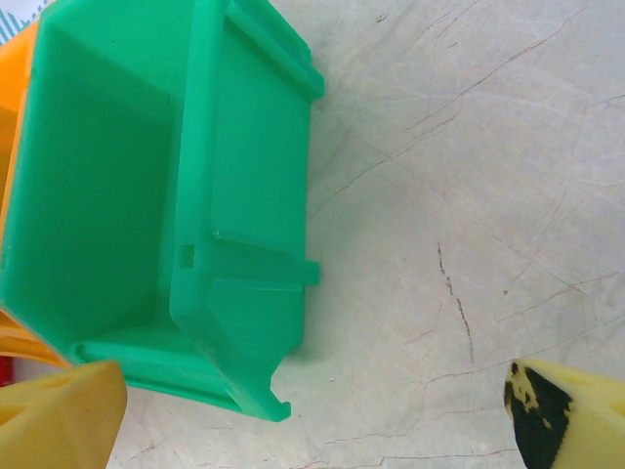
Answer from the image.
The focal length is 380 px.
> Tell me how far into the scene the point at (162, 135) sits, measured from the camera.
233 mm
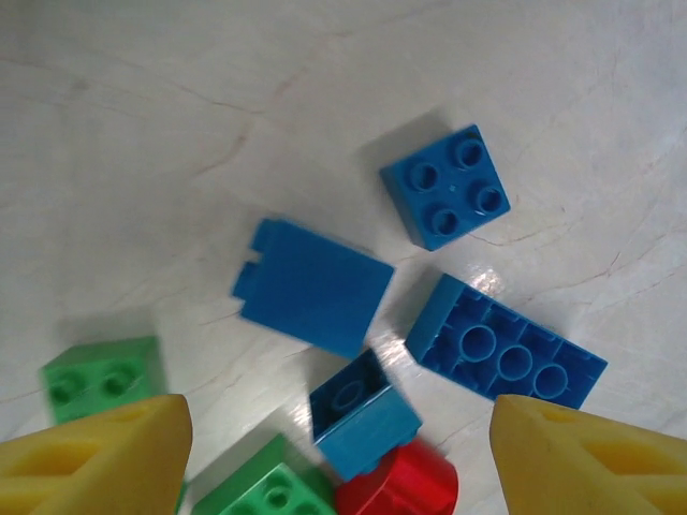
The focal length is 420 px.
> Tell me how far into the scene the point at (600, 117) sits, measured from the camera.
158 mm
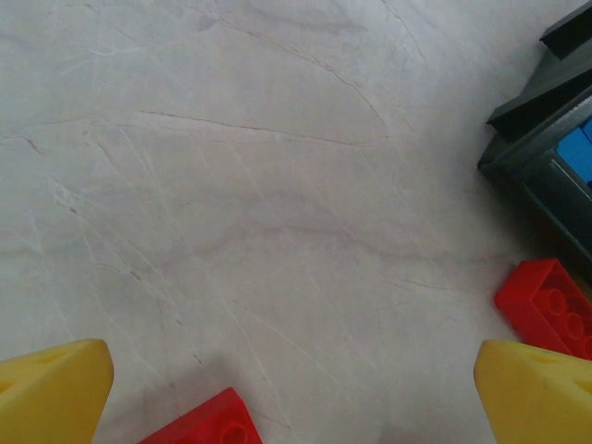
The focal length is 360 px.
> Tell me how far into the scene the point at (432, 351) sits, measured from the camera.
174 mm
